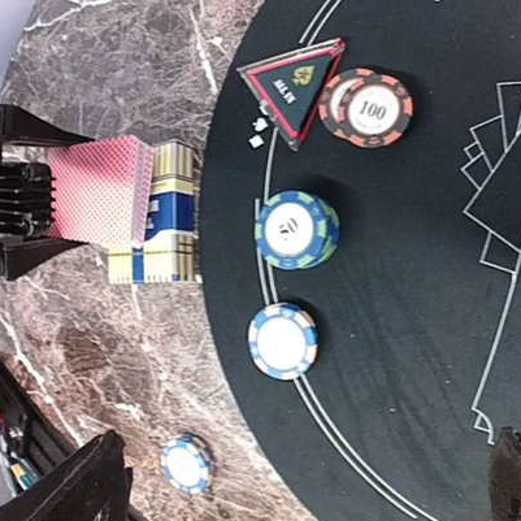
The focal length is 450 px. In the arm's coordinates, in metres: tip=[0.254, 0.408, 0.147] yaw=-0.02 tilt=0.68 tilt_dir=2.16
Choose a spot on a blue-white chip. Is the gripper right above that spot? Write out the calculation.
Blue-white chip: pixel (283, 341)
Going straight down, the gripper lands at: (420, 367)
Gap right in the image: about -0.072 m
Gap up in the image: about 0.012 m
Image right, in the arm's axes = (cos(yaw), sin(yaw)) = (cos(-0.02), sin(-0.02)) = (1.000, -0.020)
Image up, in the arm's axes = (-sin(yaw), cos(yaw)) = (0.020, 1.000)
Move = gap right * image right + gap up * image up = -0.072 * (1.000, -0.020) + 0.012 * (0.020, 1.000) = (-0.072, 0.013) m
New position = tip + move = (0.254, 0.408) + (-0.072, 0.013) = (0.182, 0.421) m
Distance to move = sqrt((-0.072)^2 + 0.013^2) = 0.073 m
Lined up (within 0.02 m)? 0.073 >= 0.02, so no
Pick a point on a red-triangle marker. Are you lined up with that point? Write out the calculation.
Red-triangle marker: pixel (290, 83)
Going straight down, the gripper lands at: (420, 367)
Gap right in the image: about -0.070 m
Gap up in the image: about 0.158 m
Image right, in the arm's axes = (cos(yaw), sin(yaw)) = (cos(-0.02), sin(-0.02)) = (1.000, -0.020)
Image up, in the arm's axes = (-sin(yaw), cos(yaw)) = (0.020, 1.000)
Move = gap right * image right + gap up * image up = -0.070 * (1.000, -0.020) + 0.158 * (0.020, 1.000) = (-0.067, 0.159) m
New position = tip + move = (0.254, 0.408) + (-0.067, 0.159) = (0.187, 0.567) m
Distance to move = sqrt((-0.067)^2 + 0.159^2) = 0.173 m
Lined up (within 0.02 m)? 0.173 >= 0.02, so no
